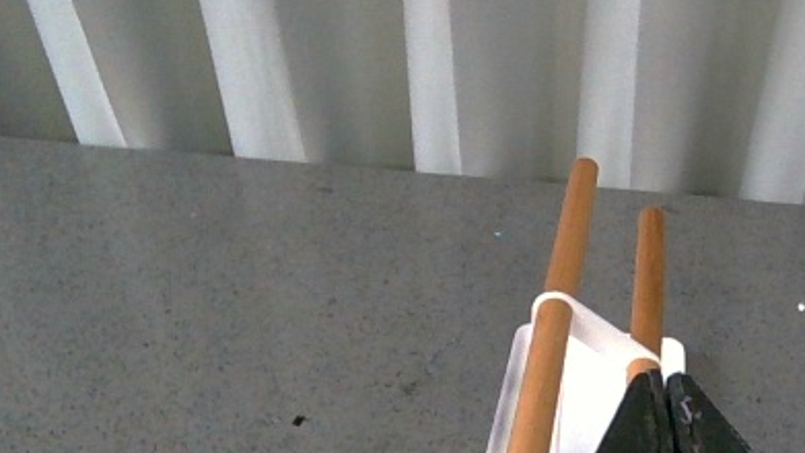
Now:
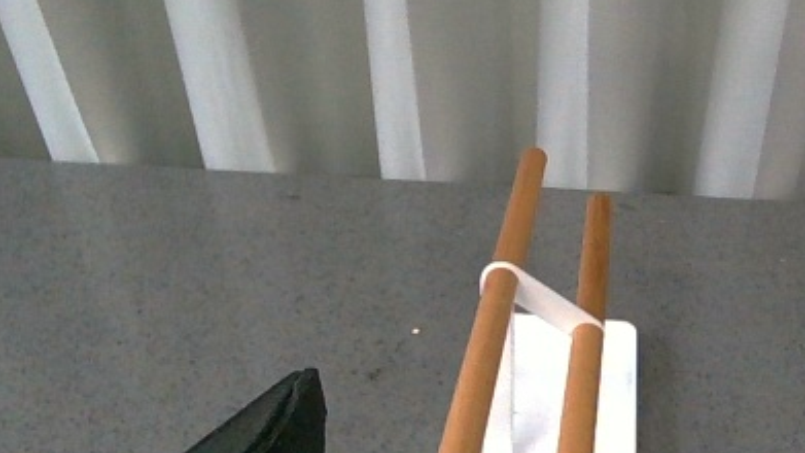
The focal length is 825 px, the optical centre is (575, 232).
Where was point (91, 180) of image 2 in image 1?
[118, 166]
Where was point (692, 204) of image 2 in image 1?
[740, 209]
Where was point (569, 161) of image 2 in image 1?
[612, 159]
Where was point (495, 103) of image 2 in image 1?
[536, 97]
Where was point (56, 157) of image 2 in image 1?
[83, 140]
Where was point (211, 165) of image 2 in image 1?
[240, 153]
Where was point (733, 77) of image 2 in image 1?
[789, 78]
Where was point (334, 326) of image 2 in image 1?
[367, 333]
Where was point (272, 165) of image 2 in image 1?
[304, 154]
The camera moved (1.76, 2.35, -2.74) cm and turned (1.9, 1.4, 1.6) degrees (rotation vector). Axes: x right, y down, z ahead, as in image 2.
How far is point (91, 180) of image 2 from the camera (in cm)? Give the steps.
In image 1: (118, 166)
Lens distortion: small
Without the rotation = (118, 166) rotated by (-1.9, -1.4, -1.6) degrees = (91, 206)
Disparity in y = 206 - 180 = 26 px
Pixels from centre = 206 - 232 = -26 px
Depth = (focal length * move down - pixels from centre * move ahead) / disparity = (825 * 2.35 - (-26) * (-2.74)) / 26 = (1938.75 - 71.24) / 26 = 1867.51 / 26 = 71.8 cm
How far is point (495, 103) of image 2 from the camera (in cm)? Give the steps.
In image 1: (536, 97)
Lens distortion: small
Without the rotation = (536, 97) rotated by (-1.9, -1.4, -1.6) degrees = (513, 126)
Disparity in y = 126 - 103 = 23 px
Pixels from centre = 126 - 232 = -106 px
Depth = (focal length * move down - pixels from centre * move ahead) / disparity = (825 * 2.35 - (-106) * (-2.74)) / 23 = (1938.75 - 290.44) / 23 = 1648.31 / 23 = 71.7 cm
